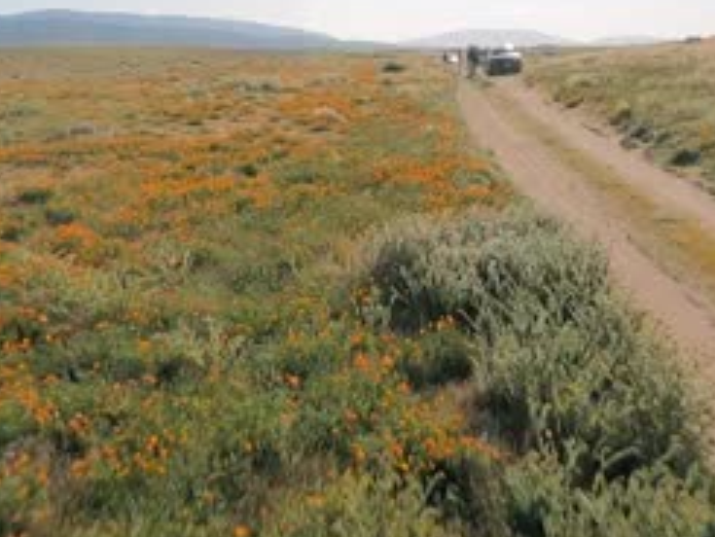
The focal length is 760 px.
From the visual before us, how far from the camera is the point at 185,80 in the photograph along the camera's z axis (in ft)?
215

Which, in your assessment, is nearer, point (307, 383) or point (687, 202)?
point (307, 383)

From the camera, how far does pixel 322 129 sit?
3047 cm

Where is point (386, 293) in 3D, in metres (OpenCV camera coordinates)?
(0.43, 0.39, 10.85)

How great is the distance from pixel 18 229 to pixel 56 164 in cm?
901

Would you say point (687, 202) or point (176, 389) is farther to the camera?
point (687, 202)

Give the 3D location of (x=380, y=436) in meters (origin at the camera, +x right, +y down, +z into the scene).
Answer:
(0.22, 1.54, 6.79)

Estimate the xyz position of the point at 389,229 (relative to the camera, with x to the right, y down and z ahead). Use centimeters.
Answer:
(53, -58, 1227)

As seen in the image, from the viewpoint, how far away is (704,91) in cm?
3525

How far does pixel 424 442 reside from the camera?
6.60 m

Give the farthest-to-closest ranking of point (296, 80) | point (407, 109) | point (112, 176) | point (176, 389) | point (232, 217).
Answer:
point (296, 80), point (407, 109), point (112, 176), point (232, 217), point (176, 389)

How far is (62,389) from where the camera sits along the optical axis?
801 centimetres

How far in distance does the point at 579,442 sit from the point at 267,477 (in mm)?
2661

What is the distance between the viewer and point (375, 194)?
17421 mm

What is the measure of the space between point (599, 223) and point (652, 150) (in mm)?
10294

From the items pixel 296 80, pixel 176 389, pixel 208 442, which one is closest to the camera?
pixel 208 442

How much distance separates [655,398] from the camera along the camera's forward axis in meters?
6.74

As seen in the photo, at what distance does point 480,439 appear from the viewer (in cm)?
684

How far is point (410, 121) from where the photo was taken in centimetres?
3055

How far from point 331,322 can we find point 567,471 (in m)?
4.43

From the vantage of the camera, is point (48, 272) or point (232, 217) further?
point (232, 217)

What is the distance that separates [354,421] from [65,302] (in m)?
5.38

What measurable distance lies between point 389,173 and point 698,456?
44.9 feet
